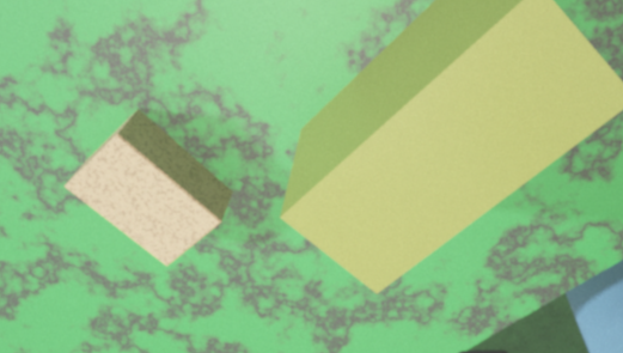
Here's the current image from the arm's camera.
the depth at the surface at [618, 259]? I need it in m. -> ~0.341 m
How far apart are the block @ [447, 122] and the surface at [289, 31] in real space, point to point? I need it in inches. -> ~4.2 in
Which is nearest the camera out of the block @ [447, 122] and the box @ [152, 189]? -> the block
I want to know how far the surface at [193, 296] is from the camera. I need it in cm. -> ~38.2 cm
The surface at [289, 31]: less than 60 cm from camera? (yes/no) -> yes
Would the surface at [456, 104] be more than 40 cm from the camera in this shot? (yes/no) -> no
